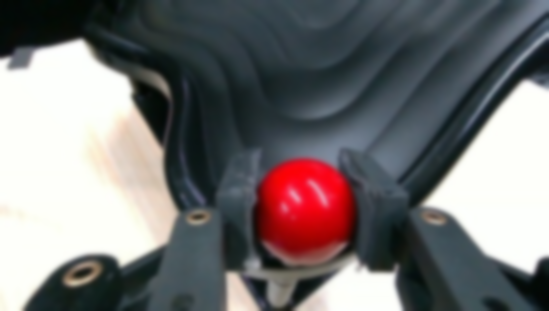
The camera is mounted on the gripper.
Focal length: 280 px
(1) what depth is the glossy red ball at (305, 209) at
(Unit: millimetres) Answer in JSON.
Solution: {"result_mm": 80}
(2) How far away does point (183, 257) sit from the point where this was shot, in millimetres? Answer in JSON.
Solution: {"result_mm": 56}
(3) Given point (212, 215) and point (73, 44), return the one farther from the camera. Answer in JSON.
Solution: {"result": "point (73, 44)"}
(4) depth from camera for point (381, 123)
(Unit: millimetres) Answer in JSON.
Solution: {"result_mm": 140}
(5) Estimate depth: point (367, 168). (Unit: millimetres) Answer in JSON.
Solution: {"result_mm": 87}
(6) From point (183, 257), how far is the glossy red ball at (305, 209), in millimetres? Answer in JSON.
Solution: {"result_mm": 36}
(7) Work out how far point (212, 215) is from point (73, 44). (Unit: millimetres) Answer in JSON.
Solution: {"result_mm": 432}
